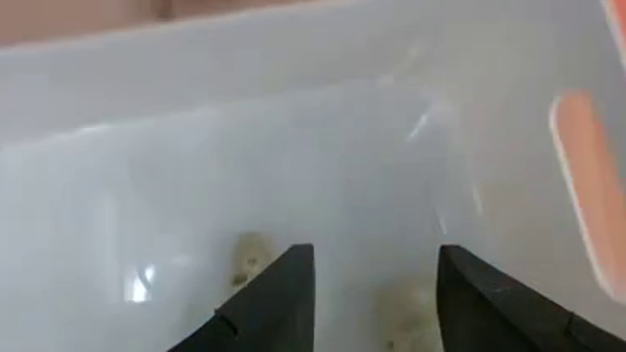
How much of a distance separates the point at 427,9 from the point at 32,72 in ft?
0.349

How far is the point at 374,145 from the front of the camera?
19.3cm

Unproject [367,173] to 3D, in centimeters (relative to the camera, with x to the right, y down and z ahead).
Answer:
(2.0, -0.1, 19.1)

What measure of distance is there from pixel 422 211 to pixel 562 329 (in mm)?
121

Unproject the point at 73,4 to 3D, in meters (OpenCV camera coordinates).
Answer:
(-0.083, -0.060, 0.193)

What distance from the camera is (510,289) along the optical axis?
8.3cm

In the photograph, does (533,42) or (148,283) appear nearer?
(533,42)

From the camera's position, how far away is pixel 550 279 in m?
0.163

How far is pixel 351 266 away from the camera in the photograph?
183 mm

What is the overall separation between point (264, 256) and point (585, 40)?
4.45 inches

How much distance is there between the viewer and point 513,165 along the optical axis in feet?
0.559

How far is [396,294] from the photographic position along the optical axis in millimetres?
181

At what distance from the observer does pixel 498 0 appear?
14.5cm

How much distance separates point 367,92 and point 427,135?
0.027 meters

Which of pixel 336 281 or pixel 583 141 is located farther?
pixel 583 141

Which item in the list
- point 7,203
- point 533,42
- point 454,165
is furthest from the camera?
point 454,165

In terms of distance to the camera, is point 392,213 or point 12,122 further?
point 392,213

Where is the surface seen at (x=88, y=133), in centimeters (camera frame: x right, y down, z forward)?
(-7.3, -1.4, 18.0)

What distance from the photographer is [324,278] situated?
181mm

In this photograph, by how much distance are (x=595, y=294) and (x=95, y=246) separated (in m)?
0.151

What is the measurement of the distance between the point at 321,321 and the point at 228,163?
0.061m

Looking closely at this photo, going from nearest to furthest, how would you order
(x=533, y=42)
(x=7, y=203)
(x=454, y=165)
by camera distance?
1. (x=533, y=42)
2. (x=7, y=203)
3. (x=454, y=165)

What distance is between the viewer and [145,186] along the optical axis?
0.592 feet
